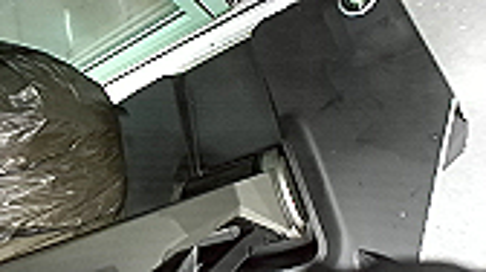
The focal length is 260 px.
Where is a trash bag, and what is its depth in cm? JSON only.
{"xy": [62, 172], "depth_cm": 31.0}
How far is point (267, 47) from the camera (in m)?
0.47
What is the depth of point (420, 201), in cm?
34.7
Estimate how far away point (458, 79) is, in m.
0.57
